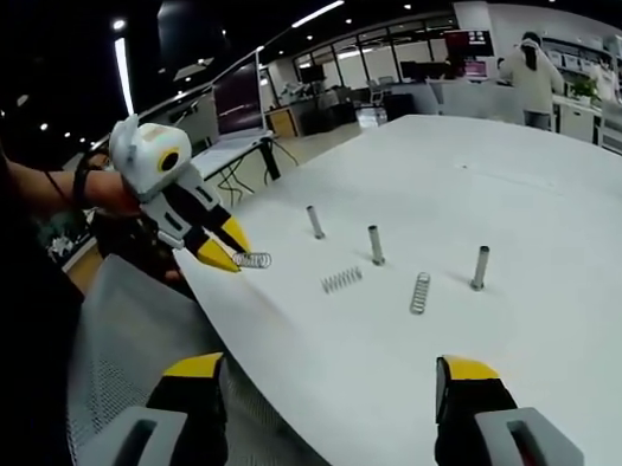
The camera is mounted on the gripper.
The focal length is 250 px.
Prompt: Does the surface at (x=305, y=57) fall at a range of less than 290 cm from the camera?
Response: no

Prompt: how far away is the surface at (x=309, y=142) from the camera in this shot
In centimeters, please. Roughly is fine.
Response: 445 cm from the camera.

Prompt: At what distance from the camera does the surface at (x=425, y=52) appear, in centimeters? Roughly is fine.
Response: I'd say 423 cm.

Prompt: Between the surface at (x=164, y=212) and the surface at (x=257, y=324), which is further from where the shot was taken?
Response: The surface at (x=257, y=324) lies farther out.

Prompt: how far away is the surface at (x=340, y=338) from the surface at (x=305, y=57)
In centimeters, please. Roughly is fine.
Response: Just about 674 cm.

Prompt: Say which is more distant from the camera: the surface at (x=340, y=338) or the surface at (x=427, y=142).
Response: The surface at (x=427, y=142) is further.

